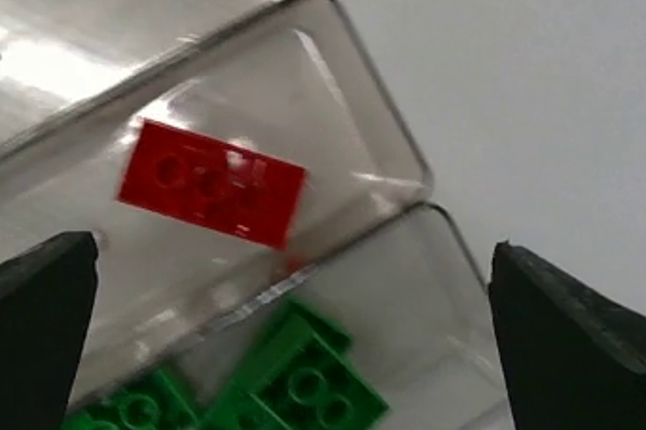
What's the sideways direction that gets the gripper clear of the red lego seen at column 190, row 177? Right.
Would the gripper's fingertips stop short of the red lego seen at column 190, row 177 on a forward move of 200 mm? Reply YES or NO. NO.
